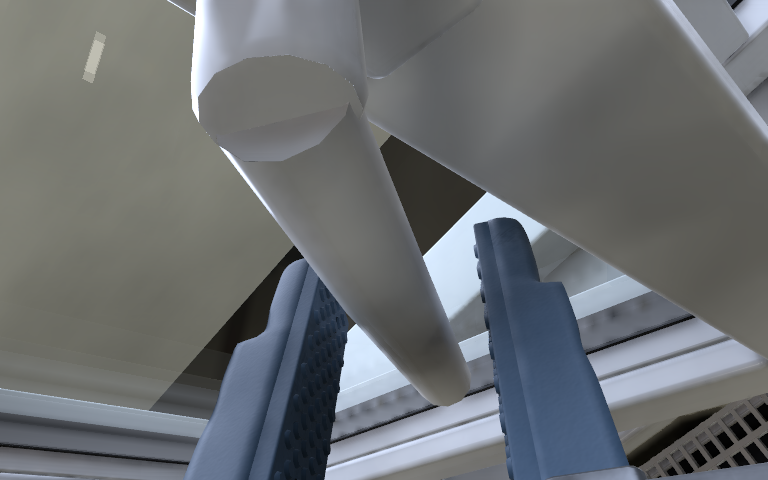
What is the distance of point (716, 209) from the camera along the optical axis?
0.197m

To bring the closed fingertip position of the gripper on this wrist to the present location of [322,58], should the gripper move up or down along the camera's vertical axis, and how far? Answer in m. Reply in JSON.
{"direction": "up", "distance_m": 0.028}

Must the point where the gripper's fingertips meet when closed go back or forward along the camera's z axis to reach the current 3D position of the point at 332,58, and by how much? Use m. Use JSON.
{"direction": "back", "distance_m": 0.081}

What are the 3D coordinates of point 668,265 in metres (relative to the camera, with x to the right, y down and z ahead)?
(0.097, 0.009, 0.227)

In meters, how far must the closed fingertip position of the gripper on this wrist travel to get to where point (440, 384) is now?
0.028

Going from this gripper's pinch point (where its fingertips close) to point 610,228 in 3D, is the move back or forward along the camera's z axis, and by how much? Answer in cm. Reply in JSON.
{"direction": "forward", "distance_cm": 4.6}

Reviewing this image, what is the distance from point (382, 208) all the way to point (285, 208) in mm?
14

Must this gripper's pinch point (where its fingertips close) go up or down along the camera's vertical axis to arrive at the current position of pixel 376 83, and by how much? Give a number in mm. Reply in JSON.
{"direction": "up", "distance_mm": 41}

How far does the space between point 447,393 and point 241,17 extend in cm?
11.8

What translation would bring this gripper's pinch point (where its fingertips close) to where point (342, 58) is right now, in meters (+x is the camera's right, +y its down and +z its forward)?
(-0.010, -0.028, -0.080)

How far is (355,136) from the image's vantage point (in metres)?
0.079

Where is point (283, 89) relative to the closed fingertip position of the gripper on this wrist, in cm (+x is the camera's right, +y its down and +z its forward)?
(-1.7, -2.5, -8.1)

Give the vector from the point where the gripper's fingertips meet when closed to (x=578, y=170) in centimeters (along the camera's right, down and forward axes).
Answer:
(4.5, -2.6, 1.8)

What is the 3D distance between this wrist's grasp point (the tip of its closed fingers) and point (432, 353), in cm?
2.3

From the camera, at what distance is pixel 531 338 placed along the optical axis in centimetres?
10.6

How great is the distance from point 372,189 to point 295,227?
0.011 m

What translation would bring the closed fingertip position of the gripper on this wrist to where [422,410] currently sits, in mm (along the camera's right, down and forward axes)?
(22, 115, 329)

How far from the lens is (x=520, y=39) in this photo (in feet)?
0.431

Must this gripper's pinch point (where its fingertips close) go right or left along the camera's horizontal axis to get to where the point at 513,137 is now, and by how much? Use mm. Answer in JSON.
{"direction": "right", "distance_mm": 25}

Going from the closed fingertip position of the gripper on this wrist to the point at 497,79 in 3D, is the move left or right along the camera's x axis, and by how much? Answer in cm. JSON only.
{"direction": "right", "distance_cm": 1.8}
